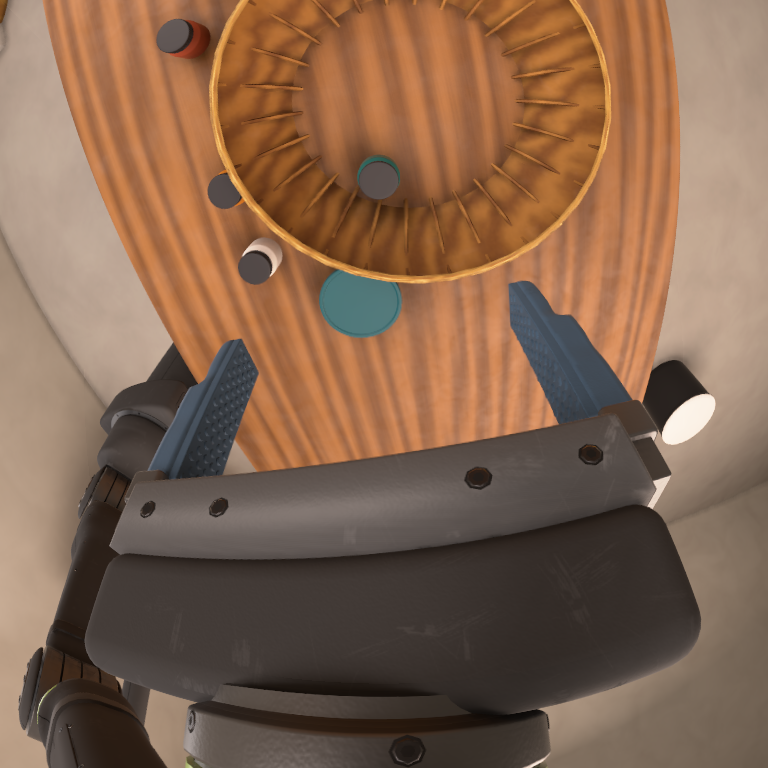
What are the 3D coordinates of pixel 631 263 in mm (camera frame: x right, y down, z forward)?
(433, -211, 547)

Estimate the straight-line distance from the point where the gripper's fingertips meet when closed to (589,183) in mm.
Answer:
382

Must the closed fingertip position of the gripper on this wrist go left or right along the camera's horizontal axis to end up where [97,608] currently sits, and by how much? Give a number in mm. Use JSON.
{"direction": "left", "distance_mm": 53}

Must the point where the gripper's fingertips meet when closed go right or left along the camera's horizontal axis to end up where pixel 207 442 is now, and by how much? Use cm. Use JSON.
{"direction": "left", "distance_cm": 5.4}

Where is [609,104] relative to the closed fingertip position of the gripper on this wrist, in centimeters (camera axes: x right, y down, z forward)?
(25.6, -29.0, 13.9)

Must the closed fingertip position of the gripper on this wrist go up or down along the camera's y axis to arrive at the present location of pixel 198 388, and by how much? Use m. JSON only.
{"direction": "down", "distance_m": 0.024}

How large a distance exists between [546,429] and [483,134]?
0.520 meters

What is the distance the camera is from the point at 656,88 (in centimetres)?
34.9

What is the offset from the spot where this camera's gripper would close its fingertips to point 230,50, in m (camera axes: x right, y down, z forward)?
(-0.167, -0.350, 0.133)

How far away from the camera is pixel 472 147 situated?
44.8cm

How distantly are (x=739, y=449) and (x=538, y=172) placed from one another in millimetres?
3363

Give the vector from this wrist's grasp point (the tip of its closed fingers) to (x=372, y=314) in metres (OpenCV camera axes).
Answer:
(-0.013, -0.084, 0.421)

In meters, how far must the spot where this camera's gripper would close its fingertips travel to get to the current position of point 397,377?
0.553

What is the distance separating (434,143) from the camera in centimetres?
44.6

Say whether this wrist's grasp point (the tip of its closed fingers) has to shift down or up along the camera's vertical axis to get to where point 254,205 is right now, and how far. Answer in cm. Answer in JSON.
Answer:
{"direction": "up", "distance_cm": 17.8}

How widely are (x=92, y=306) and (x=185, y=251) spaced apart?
1.332 m

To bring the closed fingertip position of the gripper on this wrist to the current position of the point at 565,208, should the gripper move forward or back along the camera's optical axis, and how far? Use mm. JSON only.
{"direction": "forward", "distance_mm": 248}

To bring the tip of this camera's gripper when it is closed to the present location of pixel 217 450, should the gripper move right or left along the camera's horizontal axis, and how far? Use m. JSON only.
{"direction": "left", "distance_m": 0.053}

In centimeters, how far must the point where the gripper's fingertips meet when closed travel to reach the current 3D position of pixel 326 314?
43.5

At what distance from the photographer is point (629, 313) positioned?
2.004 feet
